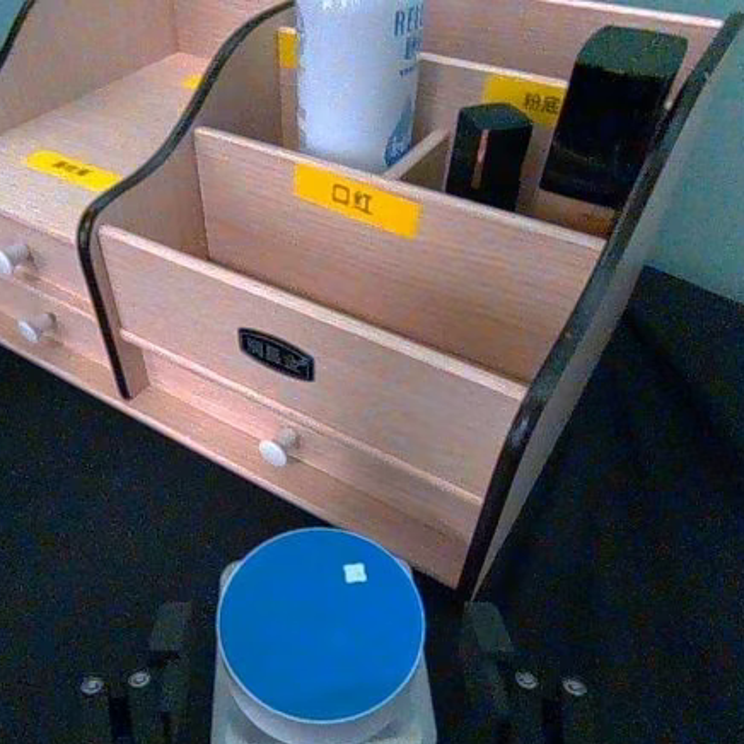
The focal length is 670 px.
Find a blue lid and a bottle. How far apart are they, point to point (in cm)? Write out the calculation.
Blue lid: at (328, 664), depth ≈ 14.8 cm
Bottle: at (359, 43), depth ≈ 21.7 cm
Gap in the image plane ≈ 17.6 cm
Depth gap = 21.7 - 14.8 = 6.9 cm
Total distance = √(gap in the image plane² + depth gap²) = √(17.6² + 6.9²) = 18.9 cm
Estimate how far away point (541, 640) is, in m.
0.222
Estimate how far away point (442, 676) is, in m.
0.222
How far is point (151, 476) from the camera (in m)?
0.276
